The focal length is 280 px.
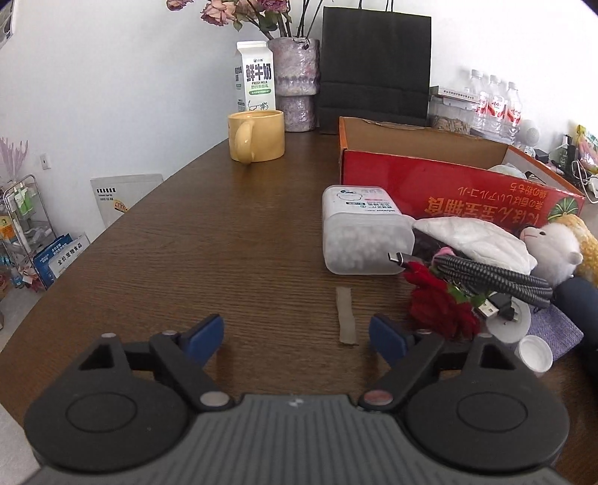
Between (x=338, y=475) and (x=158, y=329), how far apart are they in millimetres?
165

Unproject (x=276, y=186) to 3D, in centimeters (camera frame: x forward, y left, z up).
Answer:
(35.0, 2.6, 8.0)

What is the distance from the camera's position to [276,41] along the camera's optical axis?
50.3cm

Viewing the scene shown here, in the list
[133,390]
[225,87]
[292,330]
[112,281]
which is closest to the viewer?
[133,390]

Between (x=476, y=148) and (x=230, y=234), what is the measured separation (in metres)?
0.439

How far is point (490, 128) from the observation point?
56.9cm

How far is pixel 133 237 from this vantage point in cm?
26.0

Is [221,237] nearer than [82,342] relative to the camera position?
No

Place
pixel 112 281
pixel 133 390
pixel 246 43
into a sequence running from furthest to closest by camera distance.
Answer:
pixel 246 43
pixel 112 281
pixel 133 390

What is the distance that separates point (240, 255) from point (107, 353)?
6.33 inches

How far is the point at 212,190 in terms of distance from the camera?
35.0 centimetres

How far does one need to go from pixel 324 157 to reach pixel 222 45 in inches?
20.25

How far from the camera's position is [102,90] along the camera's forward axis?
711mm

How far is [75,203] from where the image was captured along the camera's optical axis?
103.5cm

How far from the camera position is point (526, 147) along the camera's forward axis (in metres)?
0.566

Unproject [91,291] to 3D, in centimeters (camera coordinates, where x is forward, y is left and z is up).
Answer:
(19.2, 17.9, -3.7)

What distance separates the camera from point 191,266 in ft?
0.723

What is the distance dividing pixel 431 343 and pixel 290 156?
1.404 feet

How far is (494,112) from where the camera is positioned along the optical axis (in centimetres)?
54.2

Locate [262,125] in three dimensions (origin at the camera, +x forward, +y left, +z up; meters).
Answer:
(0.402, 0.054, 0.193)

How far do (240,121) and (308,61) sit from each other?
290mm

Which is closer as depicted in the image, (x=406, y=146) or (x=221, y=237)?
(x=221, y=237)

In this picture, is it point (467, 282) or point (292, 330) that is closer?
point (467, 282)
